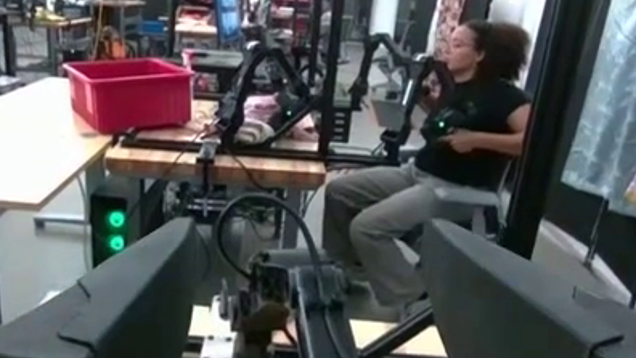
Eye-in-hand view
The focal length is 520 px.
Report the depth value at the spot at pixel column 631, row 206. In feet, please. 9.9
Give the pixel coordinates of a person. column 442, row 167
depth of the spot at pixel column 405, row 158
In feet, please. 7.7
